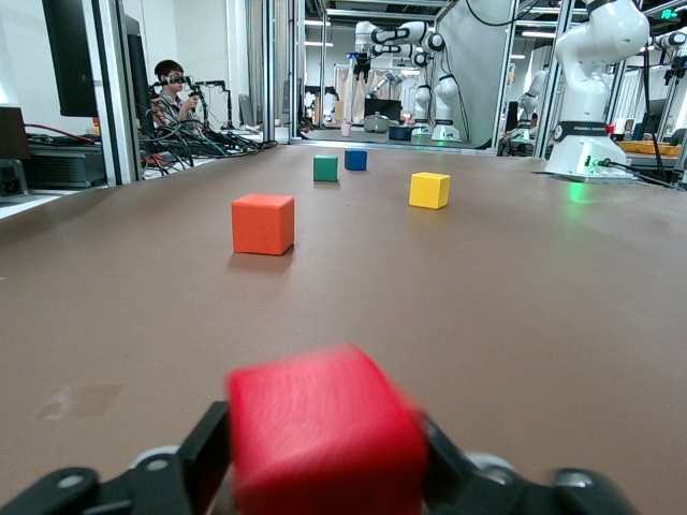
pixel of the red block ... (x=322, y=435)
